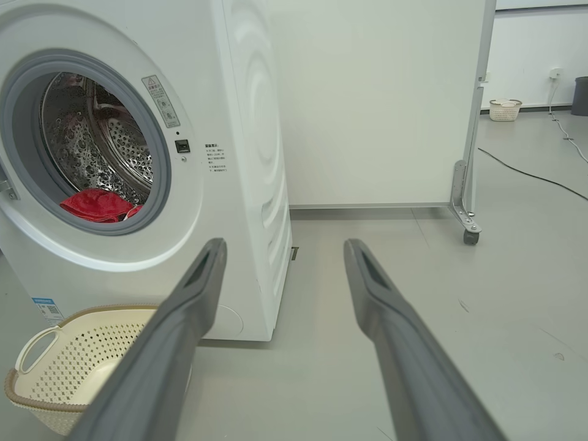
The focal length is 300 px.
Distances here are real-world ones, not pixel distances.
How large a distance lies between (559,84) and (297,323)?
3616 mm

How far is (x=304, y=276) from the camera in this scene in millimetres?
946

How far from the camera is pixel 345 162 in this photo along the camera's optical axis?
1.123 meters

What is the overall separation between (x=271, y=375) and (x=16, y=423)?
1.787ft

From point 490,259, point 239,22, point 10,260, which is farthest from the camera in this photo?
point 490,259

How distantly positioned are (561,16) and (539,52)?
30.1cm

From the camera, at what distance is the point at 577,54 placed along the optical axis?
2.812 m

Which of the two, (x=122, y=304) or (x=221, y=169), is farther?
(x=122, y=304)

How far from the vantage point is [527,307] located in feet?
2.480

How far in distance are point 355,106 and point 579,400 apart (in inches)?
36.61

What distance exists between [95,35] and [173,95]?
139mm

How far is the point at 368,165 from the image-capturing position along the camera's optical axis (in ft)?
3.674

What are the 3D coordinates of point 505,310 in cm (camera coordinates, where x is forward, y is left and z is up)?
(75.4, -52.1, -22.2)

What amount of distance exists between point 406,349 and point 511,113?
3.388 metres

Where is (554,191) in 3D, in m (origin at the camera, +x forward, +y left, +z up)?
(1.374, -1.143, 0.127)

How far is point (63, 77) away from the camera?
22.37 inches

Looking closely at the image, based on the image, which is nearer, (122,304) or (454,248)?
(122,304)

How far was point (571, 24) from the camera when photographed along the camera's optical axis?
272.3cm

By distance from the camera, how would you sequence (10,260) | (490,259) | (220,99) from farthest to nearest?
(490,259) → (10,260) → (220,99)

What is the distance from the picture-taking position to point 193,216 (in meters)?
0.549

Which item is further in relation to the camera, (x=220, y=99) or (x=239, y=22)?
(x=239, y=22)

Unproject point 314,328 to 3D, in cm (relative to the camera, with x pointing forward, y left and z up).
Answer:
(74.4, -4.9, -27.2)

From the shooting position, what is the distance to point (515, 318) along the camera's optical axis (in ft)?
2.393
